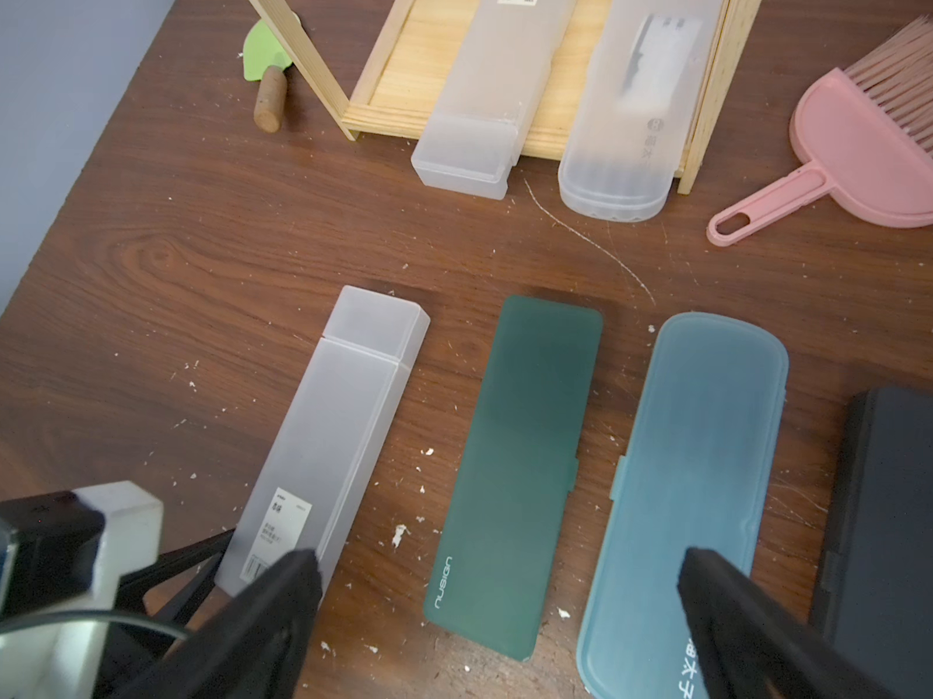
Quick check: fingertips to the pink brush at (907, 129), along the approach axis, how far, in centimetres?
24.1 centimetres
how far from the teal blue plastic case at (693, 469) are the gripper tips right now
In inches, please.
7.4 inches
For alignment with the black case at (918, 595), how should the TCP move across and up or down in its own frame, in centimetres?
21.2 centimetres right and 9.6 centimetres down
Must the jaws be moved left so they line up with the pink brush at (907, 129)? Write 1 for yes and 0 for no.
0
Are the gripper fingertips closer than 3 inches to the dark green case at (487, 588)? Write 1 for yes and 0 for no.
0
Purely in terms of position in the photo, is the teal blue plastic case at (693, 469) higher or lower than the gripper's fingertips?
higher
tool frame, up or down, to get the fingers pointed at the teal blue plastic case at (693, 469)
down
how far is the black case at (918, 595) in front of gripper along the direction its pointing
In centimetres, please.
5.9 centimetres
